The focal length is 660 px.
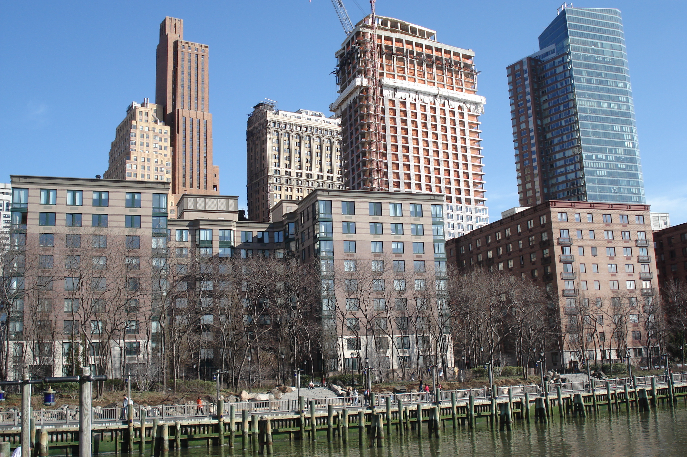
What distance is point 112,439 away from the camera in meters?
47.1

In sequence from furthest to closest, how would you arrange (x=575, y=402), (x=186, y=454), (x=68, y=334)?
(x=68, y=334) → (x=575, y=402) → (x=186, y=454)

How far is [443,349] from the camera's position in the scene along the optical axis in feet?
259

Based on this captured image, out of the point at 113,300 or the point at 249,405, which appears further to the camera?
the point at 113,300

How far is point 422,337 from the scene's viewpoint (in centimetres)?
7781

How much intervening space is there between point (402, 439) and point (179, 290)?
33.0m

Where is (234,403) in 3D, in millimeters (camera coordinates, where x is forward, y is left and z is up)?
(51312, 8398, -13526)

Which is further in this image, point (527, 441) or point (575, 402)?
point (575, 402)

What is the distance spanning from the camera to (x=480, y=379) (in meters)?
73.9

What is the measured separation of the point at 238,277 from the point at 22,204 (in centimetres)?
2734

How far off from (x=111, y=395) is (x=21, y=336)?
18695 mm

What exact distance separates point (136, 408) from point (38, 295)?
2183cm

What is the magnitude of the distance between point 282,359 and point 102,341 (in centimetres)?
2010

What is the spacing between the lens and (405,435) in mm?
53531

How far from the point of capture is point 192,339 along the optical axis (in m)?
76.2

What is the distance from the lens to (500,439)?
165ft

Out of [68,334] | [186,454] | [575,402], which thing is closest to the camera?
[186,454]

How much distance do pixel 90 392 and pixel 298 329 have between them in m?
54.5

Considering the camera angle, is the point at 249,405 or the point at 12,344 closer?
the point at 249,405

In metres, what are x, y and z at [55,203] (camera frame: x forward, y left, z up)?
(79.06, 34.26, 2.98)

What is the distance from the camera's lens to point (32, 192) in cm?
7875

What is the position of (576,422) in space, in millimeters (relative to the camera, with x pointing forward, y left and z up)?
(57500, -20205, -16826)

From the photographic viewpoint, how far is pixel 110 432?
4741 centimetres
